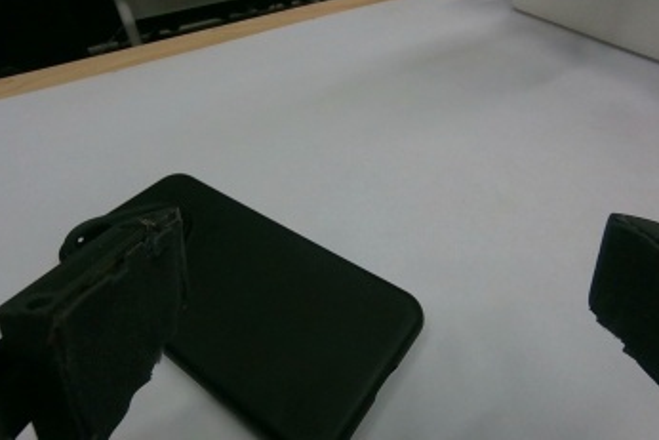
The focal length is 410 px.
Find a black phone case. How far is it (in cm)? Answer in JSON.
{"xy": [292, 340], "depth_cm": 15.8}
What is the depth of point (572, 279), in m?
0.189
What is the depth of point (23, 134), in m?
0.275
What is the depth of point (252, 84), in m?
0.323
